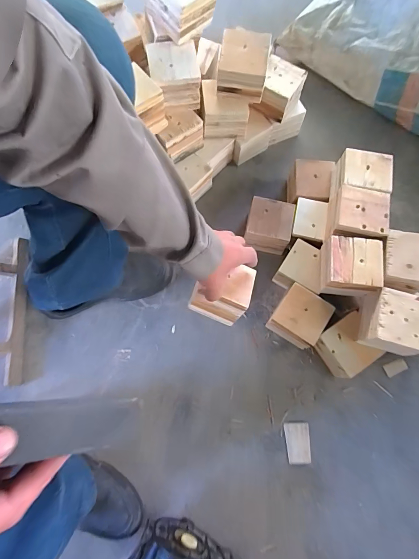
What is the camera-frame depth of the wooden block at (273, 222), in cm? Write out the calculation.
Edge pixels: (274, 200), (263, 252)
True size across the line of sight: about 11.9 cm
Size in the image = sqrt((274 - 263)^2 + (252 - 200)^2) = 53 px
Focal length: about 330 px
Depth = focal length * true size / size in the image = 330 * 11.9 / 53 = 74.1 cm
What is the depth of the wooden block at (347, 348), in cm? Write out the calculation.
Edge pixels: (314, 348), (360, 315)
True size across the line of sight: about 11.2 cm
Size in the image = sqrt((360 - 314)^2 + (348 - 315)^2) = 57 px
Depth = focal length * true size / size in the image = 330 * 11.2 / 57 = 64.8 cm
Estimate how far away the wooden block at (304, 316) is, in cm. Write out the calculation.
Edge pixels: (316, 294), (288, 341)
True size across the line of sight: about 11.3 cm
Size in the image = sqrt((316 - 288)^2 + (341 - 294)^2) = 55 px
Depth = focal length * true size / size in the image = 330 * 11.3 / 55 = 67.8 cm
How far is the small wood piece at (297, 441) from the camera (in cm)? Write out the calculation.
Edge pixels: (295, 422), (298, 465)
True size across the line of sight: about 8.4 cm
Size in the image = sqrt((298 - 295)^2 + (465 - 422)^2) = 43 px
Depth = focal length * true size / size in the image = 330 * 8.4 / 43 = 64.5 cm
